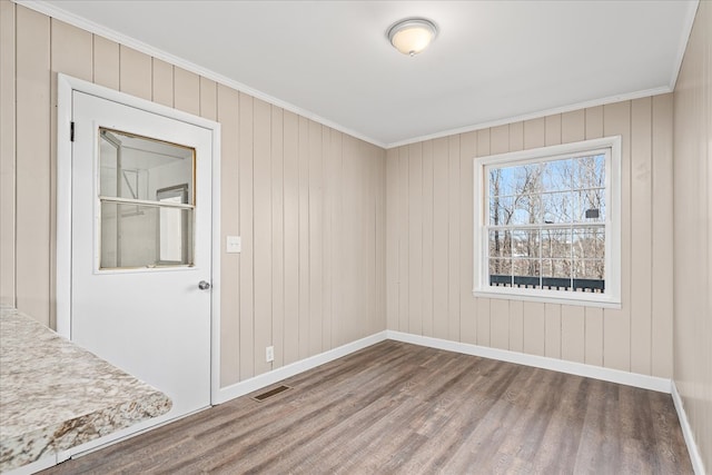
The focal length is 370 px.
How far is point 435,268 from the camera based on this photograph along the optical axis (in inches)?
178

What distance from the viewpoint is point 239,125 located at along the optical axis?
10.3ft

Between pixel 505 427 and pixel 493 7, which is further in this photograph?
pixel 505 427

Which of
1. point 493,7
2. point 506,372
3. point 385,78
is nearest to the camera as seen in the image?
point 493,7

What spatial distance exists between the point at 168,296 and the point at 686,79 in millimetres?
3820

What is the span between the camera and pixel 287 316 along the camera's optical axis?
3572 mm

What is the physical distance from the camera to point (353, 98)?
136 inches

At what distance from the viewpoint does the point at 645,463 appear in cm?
215

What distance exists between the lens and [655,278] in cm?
319

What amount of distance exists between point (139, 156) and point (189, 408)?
1836 millimetres

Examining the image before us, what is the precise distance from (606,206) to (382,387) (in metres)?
2.64

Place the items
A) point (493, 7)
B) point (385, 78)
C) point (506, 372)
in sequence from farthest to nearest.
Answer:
point (506, 372) → point (385, 78) → point (493, 7)

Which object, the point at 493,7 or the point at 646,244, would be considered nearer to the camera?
the point at 493,7

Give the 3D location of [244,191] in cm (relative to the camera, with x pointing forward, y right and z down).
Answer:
(317, -95, -39)

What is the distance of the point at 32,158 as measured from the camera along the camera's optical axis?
208 cm

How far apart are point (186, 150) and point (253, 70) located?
0.80 m

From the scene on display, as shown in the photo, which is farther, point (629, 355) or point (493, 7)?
point (629, 355)

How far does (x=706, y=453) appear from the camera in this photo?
183 centimetres

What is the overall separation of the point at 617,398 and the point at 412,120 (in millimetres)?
3145

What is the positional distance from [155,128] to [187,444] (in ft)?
6.86

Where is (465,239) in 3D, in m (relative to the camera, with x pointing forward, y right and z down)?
(4.27, 1.25, 0.03)

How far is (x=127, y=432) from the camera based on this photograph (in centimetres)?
240

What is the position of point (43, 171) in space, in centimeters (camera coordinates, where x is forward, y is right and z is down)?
(212, -176, -37)
